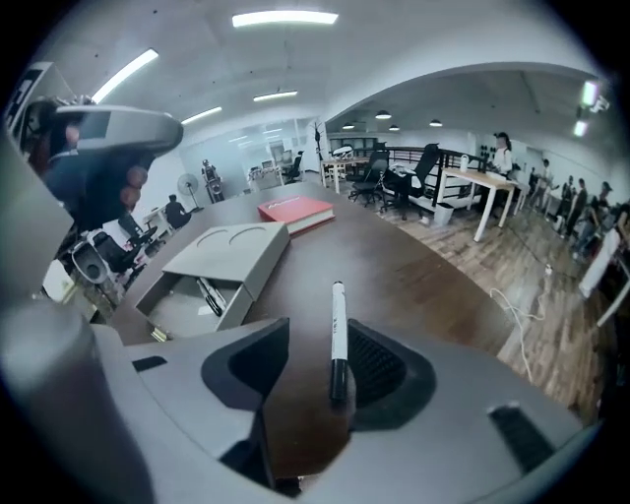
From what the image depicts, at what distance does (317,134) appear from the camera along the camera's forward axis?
10.198ft

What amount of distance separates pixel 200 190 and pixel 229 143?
192.9 centimetres

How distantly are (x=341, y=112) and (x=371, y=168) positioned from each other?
276.2cm

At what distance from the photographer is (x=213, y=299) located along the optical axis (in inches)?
7.88

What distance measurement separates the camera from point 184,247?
398 millimetres

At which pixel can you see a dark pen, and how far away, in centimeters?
(208, 295), 20.5 centimeters

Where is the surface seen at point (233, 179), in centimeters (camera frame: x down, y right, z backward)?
(-247.1, -292.7, -446.9)

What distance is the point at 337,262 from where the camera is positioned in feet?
0.878

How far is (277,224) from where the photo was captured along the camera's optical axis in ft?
1.039

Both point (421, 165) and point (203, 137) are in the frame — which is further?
point (203, 137)

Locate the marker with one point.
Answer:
[338,333]

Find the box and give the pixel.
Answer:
(235,253)

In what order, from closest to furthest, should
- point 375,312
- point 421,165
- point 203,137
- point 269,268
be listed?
point 375,312
point 269,268
point 421,165
point 203,137

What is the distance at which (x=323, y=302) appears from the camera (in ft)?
0.659

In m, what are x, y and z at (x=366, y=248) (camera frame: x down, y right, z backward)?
(-0.005, 0.097, -0.290)

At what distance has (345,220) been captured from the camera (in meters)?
0.407

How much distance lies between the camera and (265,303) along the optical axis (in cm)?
20.8

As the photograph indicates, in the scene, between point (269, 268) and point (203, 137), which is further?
point (203, 137)

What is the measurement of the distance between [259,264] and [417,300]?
0.239m

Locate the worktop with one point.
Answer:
(413, 265)

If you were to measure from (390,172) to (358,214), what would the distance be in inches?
77.51
